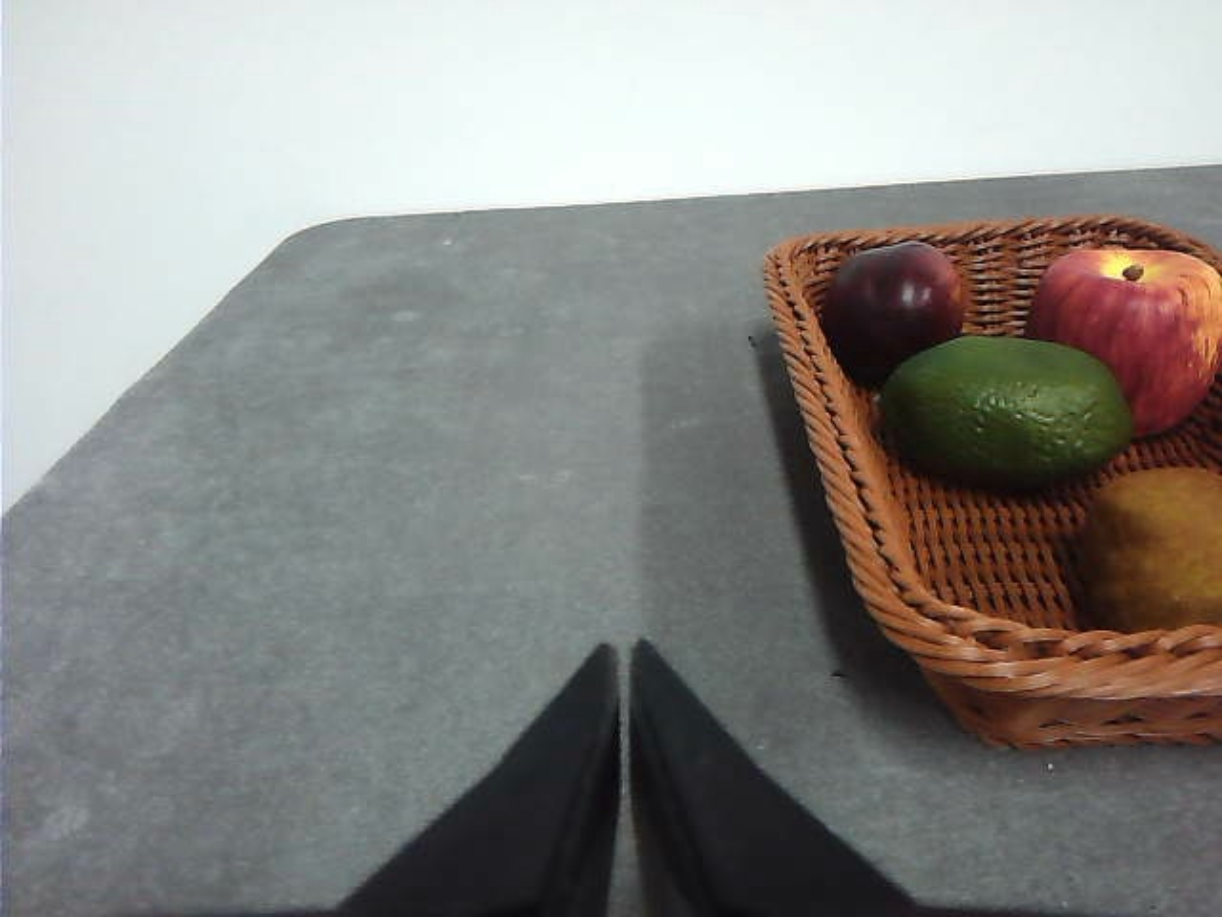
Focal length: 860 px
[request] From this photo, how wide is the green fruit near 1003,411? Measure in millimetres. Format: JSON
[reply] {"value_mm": 53}
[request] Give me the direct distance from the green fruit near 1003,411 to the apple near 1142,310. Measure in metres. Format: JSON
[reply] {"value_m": 0.072}
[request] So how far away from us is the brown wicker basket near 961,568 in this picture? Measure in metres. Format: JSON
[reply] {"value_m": 0.294}
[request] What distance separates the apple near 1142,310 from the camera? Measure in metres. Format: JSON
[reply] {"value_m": 0.318}
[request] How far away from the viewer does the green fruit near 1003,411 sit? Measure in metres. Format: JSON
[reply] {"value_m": 0.300}
